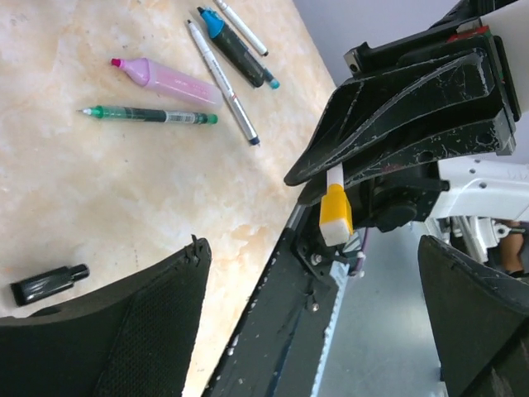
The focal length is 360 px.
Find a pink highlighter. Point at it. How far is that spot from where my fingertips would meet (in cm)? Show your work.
Where the fingertips would meet: at (316, 245), depth ≈ 14.9 cm
Pink highlighter: at (154, 76), depth ≈ 27.4 cm
Ahead = object depth − fingertip depth = 27.4 − 14.9 = 12.5 cm
Right of the fingertips ≈ -12.5 cm
Down from the fingertips ≈ -11.3 cm
Straight-line distance = √(ahead² + right² + down²) = √(12.5² + (-12.5)² + (-11.3)²) = 21.0 cm
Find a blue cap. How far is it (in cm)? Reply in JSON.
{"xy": [214, 22], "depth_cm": 35.3}
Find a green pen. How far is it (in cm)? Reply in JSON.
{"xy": [102, 112], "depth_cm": 23.7}
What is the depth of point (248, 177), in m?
0.36
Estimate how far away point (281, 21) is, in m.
0.51
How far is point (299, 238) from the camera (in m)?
0.40
